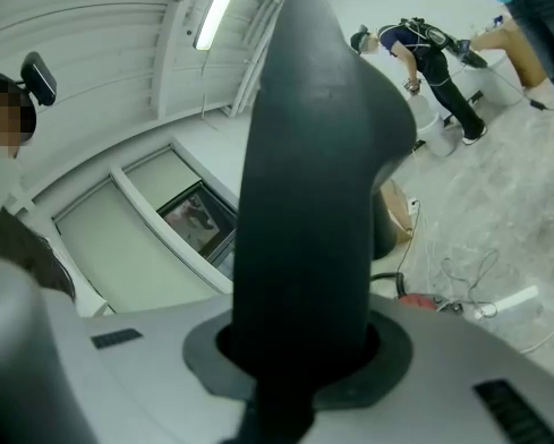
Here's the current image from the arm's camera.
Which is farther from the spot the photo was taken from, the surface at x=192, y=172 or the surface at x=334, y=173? the surface at x=192, y=172
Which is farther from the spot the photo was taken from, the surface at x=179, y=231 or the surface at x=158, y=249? the surface at x=179, y=231
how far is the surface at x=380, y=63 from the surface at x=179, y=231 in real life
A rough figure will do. 3.1 metres
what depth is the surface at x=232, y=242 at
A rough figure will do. 2.0 metres
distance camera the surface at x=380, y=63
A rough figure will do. 1.3 metres
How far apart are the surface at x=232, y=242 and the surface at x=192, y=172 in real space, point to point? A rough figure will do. 1.0 metres
